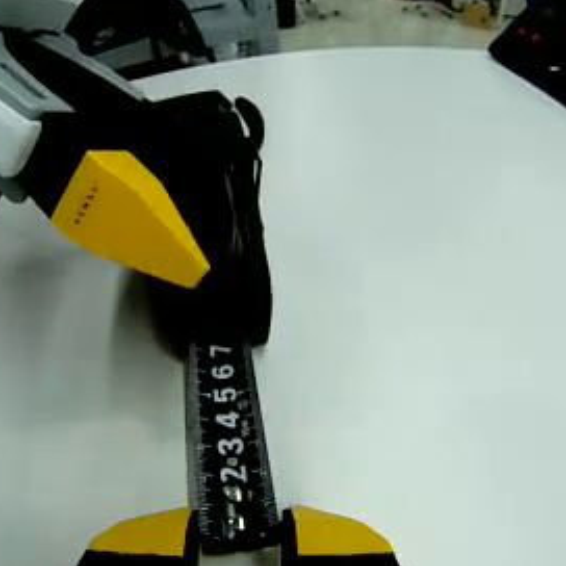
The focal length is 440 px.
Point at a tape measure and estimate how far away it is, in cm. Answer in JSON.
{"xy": [232, 498], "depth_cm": 11.4}
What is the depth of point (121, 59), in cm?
87.6
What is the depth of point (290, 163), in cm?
25.8
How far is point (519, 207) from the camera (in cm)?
21.2
